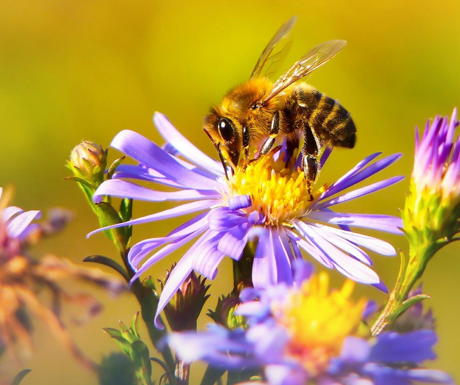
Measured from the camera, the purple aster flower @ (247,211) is 7.2 centimetres away.
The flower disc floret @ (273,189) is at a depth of 7.5 centimetres.
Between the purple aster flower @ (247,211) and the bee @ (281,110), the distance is 1.4 centimetres.
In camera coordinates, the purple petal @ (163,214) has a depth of 6.8 centimetres.
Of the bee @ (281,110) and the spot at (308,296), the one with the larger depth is the bee @ (281,110).
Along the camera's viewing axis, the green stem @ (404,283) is 6.4 centimetres out.
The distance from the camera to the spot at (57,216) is 5.9 centimetres.
